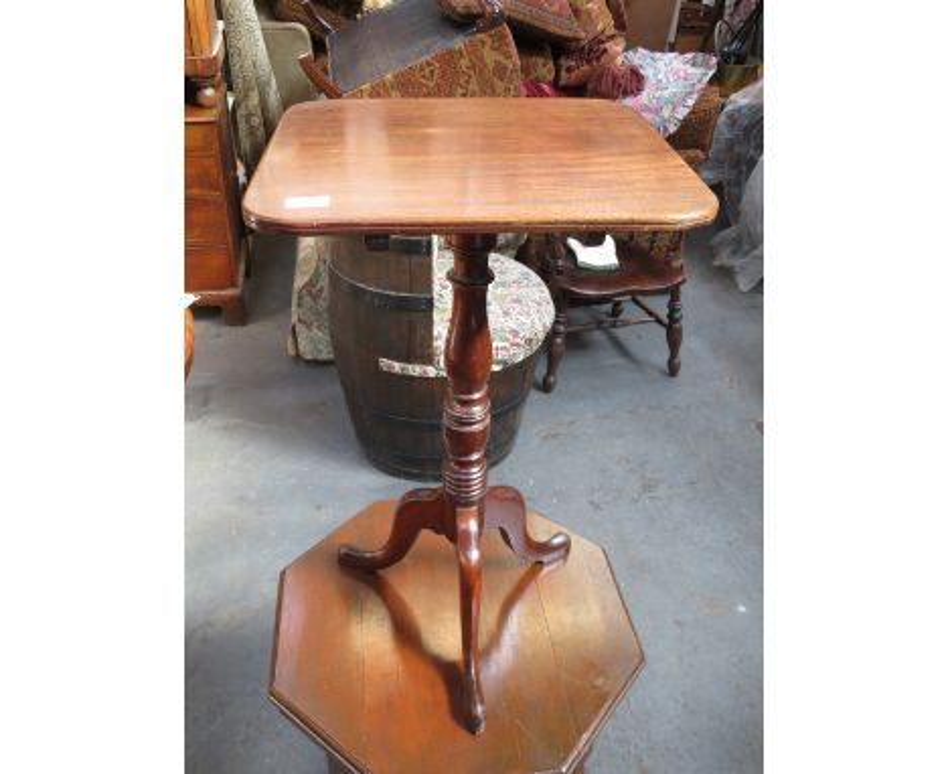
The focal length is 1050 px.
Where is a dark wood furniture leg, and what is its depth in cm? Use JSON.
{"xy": [464, 471], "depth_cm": 154.3}
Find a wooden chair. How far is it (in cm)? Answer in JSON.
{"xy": [635, 264], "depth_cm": 277.8}
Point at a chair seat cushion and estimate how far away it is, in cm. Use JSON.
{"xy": [503, 315], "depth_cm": 221.6}
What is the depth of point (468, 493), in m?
1.554
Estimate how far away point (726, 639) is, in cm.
205.6
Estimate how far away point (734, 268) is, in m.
3.503
